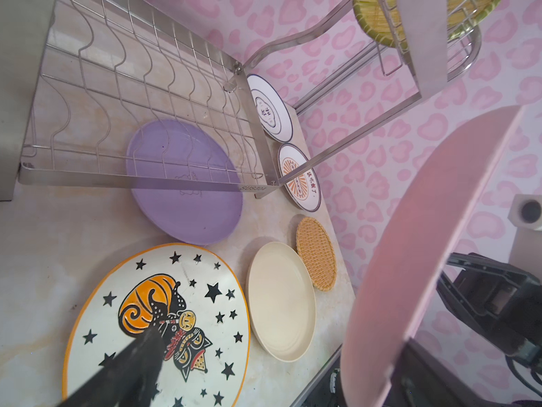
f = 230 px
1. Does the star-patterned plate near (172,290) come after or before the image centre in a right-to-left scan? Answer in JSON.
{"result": "after"}
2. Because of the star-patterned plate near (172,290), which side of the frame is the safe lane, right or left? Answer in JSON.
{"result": "right"}
